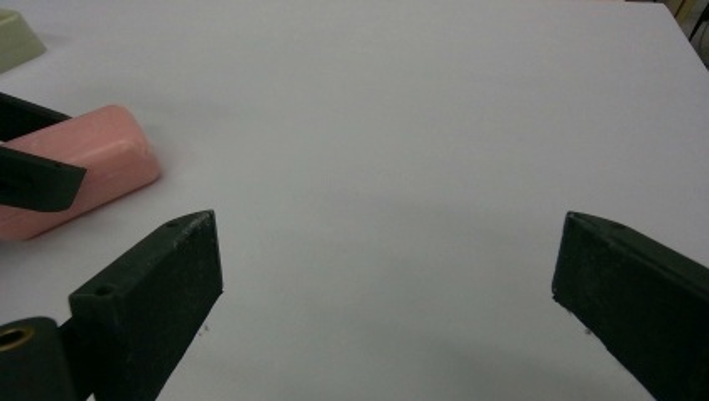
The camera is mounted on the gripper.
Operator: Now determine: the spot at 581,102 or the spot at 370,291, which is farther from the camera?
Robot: The spot at 581,102.
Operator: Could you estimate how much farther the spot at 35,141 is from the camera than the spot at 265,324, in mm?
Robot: Approximately 45 mm.
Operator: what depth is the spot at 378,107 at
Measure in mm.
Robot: Approximately 233 mm.
